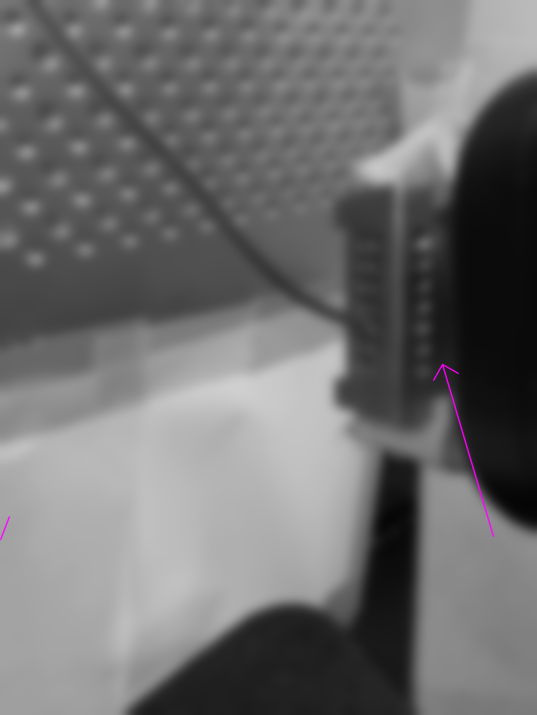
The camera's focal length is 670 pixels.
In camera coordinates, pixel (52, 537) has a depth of 328 millimeters.
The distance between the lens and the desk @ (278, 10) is 286 millimeters.
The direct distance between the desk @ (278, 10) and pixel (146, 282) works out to 132 millimeters.
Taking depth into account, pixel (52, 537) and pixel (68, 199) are 164 millimeters apart.
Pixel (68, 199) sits 255 millimeters from the camera.
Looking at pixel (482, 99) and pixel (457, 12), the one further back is pixel (482, 99).
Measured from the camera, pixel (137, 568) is 387 millimeters away.
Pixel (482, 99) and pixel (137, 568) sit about 363 millimeters from each other.
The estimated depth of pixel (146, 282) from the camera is 296 millimeters.
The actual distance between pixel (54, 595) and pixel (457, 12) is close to 382 millimeters.
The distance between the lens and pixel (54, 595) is 351 millimeters.
